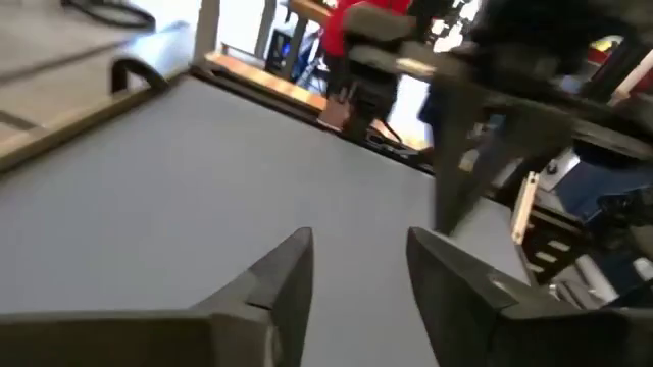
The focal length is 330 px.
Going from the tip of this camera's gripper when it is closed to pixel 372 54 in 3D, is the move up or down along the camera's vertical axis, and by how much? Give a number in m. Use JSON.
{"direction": "up", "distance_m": 0.101}

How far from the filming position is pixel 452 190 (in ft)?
0.649

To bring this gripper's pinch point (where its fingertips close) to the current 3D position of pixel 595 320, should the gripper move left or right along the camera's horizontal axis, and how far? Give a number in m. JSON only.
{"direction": "right", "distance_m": 0.022}

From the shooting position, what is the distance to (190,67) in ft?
2.281

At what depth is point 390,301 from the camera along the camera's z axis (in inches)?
18.01

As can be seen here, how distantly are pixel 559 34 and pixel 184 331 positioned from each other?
0.202 metres

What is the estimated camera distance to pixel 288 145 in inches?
26.17

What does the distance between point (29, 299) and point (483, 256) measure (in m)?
0.648

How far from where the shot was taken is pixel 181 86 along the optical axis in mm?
669

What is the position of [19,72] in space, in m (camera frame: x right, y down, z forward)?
(-1.460, -0.540, 1.544)

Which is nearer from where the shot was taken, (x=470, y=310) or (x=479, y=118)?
(x=470, y=310)

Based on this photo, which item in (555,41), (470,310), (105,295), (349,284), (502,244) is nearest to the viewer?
(470,310)

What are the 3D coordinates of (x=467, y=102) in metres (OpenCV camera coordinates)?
(0.083, -0.051, 0.196)

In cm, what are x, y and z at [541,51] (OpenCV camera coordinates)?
(11.4, -7.3, 17.5)

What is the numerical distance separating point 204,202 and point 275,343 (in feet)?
1.418

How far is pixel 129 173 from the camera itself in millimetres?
445

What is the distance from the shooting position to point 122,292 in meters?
0.332

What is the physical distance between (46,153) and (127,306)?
244 millimetres

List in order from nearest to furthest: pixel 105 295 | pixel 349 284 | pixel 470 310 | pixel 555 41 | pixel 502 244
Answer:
pixel 470 310 → pixel 555 41 → pixel 105 295 → pixel 349 284 → pixel 502 244

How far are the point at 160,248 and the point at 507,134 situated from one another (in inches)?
14.58

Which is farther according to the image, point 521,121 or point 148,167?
point 148,167

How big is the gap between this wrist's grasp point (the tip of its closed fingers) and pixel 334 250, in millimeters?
389

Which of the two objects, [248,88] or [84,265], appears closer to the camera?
[84,265]

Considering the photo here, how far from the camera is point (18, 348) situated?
0.118ft

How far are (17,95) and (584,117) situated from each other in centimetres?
198.1

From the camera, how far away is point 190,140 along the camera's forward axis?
551 millimetres

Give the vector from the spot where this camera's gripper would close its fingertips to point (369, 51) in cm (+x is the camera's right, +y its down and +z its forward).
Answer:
(1.5, -10.3, 9.4)
